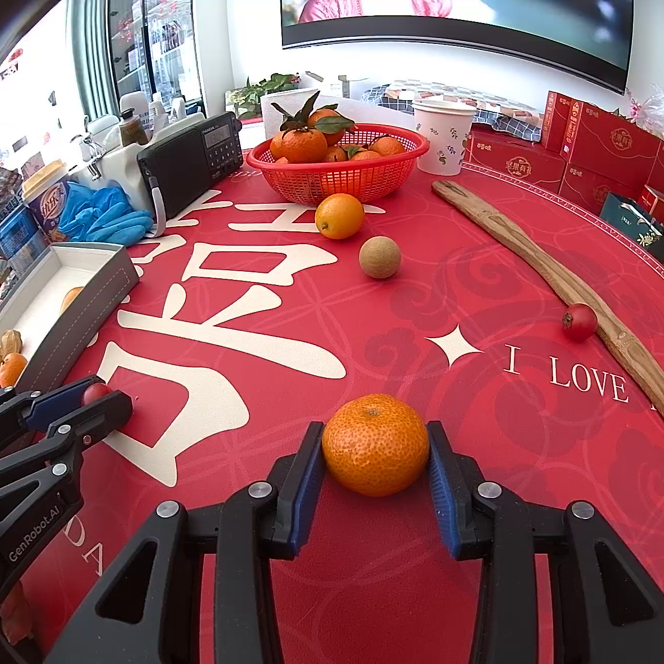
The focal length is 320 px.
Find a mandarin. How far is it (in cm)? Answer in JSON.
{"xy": [374, 441], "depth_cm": 9.3}
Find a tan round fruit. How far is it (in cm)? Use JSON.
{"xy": [379, 257], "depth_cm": 17.3}
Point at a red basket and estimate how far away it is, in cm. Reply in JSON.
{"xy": [300, 183], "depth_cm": 21.9}
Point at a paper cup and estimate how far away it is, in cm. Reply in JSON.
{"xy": [445, 123], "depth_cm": 25.4}
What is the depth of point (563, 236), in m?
0.235
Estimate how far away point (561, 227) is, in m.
0.247
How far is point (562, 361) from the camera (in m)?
0.150
